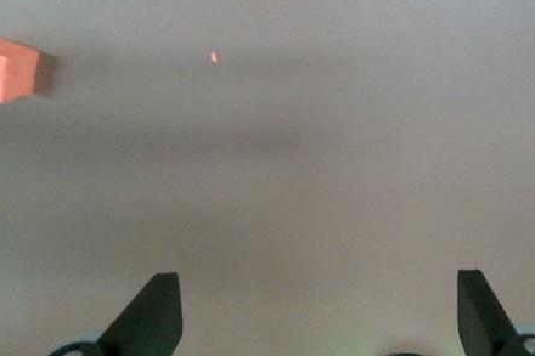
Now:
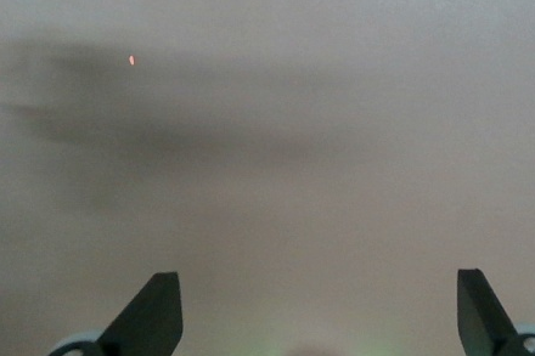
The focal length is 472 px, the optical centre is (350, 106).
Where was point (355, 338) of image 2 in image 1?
[450, 330]
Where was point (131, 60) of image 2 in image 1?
[214, 56]
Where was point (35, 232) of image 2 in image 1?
[121, 238]
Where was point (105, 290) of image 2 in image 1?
[193, 293]
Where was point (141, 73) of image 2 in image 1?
[223, 69]
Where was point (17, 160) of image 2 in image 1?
[99, 166]
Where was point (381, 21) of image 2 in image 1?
[476, 2]
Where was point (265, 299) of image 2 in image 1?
[357, 295]
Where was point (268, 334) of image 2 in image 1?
[360, 330]
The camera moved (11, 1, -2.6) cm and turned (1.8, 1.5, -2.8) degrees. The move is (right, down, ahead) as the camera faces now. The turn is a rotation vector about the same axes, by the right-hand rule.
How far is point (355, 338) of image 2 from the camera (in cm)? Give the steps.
Same point in image 1: (450, 330)
Lens distortion: small
With the camera's turn undone = (450, 330) rotated by (-1.8, -1.5, 2.8) degrees = (427, 352)
Parallax in x = 427 - 355 = 72 px
Pixels from centre = 427 - 350 = 77 px
Depth = (focal length * move right - pixels from centre * move ahead) / parallax = (472 * 11 - 77 * (-2.6)) / 72 = (5192 - (-200.2)) / 72 = 5392.2 / 72 = 74.9 cm
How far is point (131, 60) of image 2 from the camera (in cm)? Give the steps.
Same point in image 1: (214, 56)
Lens distortion: small
With the camera's turn undone = (214, 56) rotated by (-1.8, -1.5, 2.8) degrees = (203, 64)
Parallax in x = 203 - 131 = 72 px
Pixels from centre = 203 - 350 = -147 px
Depth = (focal length * move right - pixels from centre * move ahead) / parallax = (472 * 11 - (-147) * (-2.6)) / 72 = (5192 - 382.2) / 72 = 4809.8 / 72 = 66.8 cm
